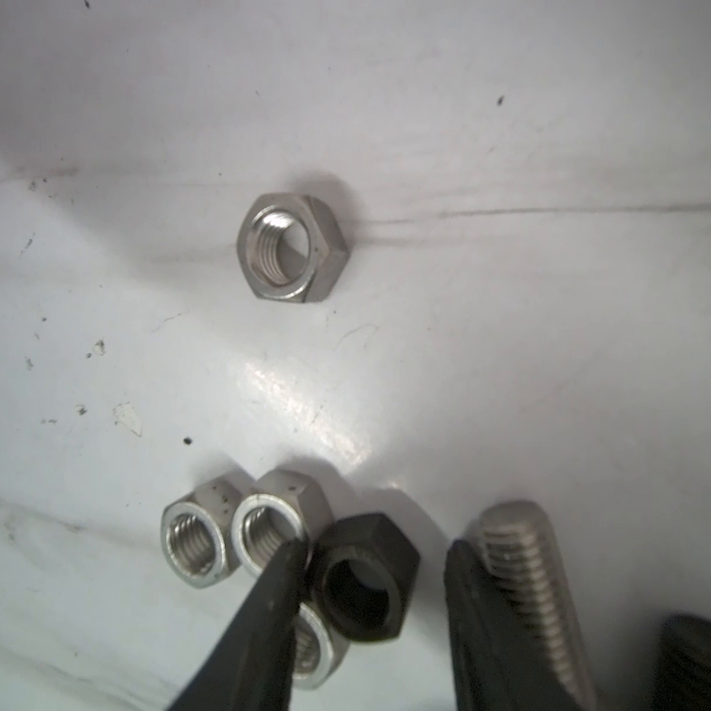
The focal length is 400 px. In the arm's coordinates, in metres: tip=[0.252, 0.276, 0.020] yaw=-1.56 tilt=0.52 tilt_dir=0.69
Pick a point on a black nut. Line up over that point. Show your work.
Black nut: pixel (364, 564)
Going straight down, the gripper lands at: (367, 564)
Offset right in the picture ≈ -0.002 m
Offset up in the picture ≈ -0.003 m
Picture right, in the arm's axes = (cos(yaw), sin(yaw)) = (cos(-1.56), sin(-1.56)) = (0.011, -1.000)
Picture up, in the arm's axes = (-sin(yaw), cos(yaw)) = (1.000, 0.011)
Move = offset right * picture right + offset up * picture up = -0.002 * (0.011, -1.000) + (-0.003) * (1.000, 0.011) = (-0.003, 0.002) m
New position = tip + move = (0.252, 0.276) + (-0.003, 0.002) = (0.249, 0.278) m
Distance to move = sqrt((-0.003)^2 + 0.002^2) = 0.004 m
Lined up to begin with (within 0.02 m)? 0.004 < 0.02, so yes
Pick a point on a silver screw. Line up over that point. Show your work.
Silver screw: pixel (514, 534)
Going straight down, the gripper lands at: (367, 564)
Offset right in the picture ≈ 0.033 m
Offset up in the picture ≈ 0.015 m
Picture right, in the arm's axes = (cos(yaw), sin(yaw)) = (cos(-1.56), sin(-1.56)) = (0.011, -1.000)
Picture up, in the arm's axes = (-sin(yaw), cos(yaw)) = (1.000, 0.011)
Move = offset right * picture right + offset up * picture up = 0.033 * (0.011, -1.000) + 0.015 * (1.000, 0.011) = (0.015, -0.033) m
New position = tip + move = (0.252, 0.276) + (0.015, -0.033) = (0.267, 0.243) m
Distance to move = sqrt(0.015^2 + (-0.033)^2) = 0.036 m
Lined up to begin with (within 0.02 m)? 0.036 >= 0.02, so no
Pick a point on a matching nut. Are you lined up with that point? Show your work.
Matching nut: pixel (285, 509)
Going straight down, the gripper lands at: (367, 564)
Offset right in the picture ≈ -0.021 m
Offset up in the picture ≈ 0.010 m
Picture right, in the arm's axes = (cos(yaw), sin(yaw)) = (cos(-1.56), sin(-1.56)) = (0.011, -1.000)
Picture up, in the arm's axes = (-sin(yaw), cos(yaw)) = (1.000, 0.011)
Move = offset right * picture right + offset up * picture up = -0.021 * (0.011, -1.000) + 0.010 * (1.000, 0.011) = (0.010, 0.021) m
New position = tip + move = (0.252, 0.276) + (0.010, 0.021) = (0.262, 0.297) m
Distance to move = sqrt(0.010^2 + 0.021^2) = 0.023 m
Lined up (within 0.02 m)? 0.023 >= 0.02, so no
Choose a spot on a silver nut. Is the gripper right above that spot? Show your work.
Silver nut: pixel (309, 277)
Going straight down, the gripper lands at: (367, 564)
Offset right in the picture ≈ -0.012 m
Offset up in the picture ≈ 0.063 m
Picture right, in the arm's axes = (cos(yaw), sin(yaw)) = (cos(-1.56), sin(-1.56)) = (0.011, -1.000)
Picture up, in the arm's axes = (-sin(yaw), cos(yaw)) = (1.000, 0.011)
Move = offset right * picture right + offset up * picture up = -0.012 * (0.011, -1.000) + 0.063 * (1.000, 0.011) = (0.063, 0.013) m
New position = tip + move = (0.252, 0.276) + (0.063, 0.013) = (0.315, 0.289) m
Distance to move = sqrt(0.063^2 + 0.013^2) = 0.064 m
Lined up (within 0.02 m)? 0.064 >= 0.02, so no
